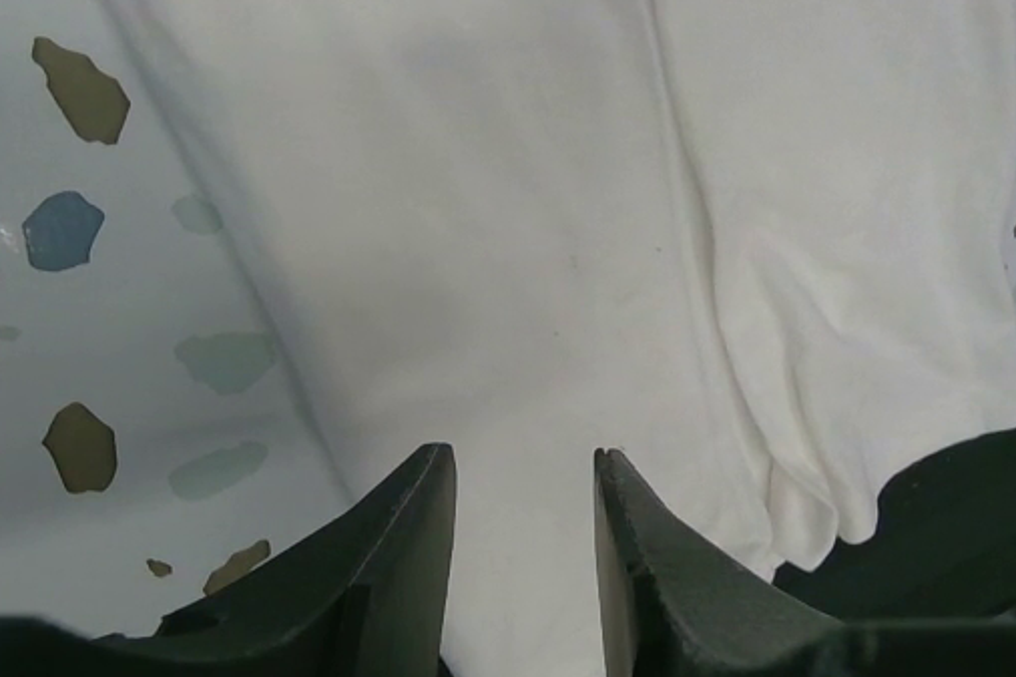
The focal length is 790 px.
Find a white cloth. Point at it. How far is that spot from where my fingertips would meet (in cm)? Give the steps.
Where the fingertips would meet: at (521, 461), depth ≈ 14.8 cm
White cloth: at (394, 43), depth ≈ 16.2 cm
Forward = object depth - fingertip depth = 16.2 - 14.8 = 1.4 cm
Right of the fingertips ≈ -2.7 cm
Down from the fingertips ≈ -8.4 cm
Distance = √(forward² + right² + down²) = √(1.4² + (-2.7)² + (-8.4)²) = 8.9 cm
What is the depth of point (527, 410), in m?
0.21
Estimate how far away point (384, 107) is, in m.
0.17
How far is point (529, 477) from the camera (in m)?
0.22
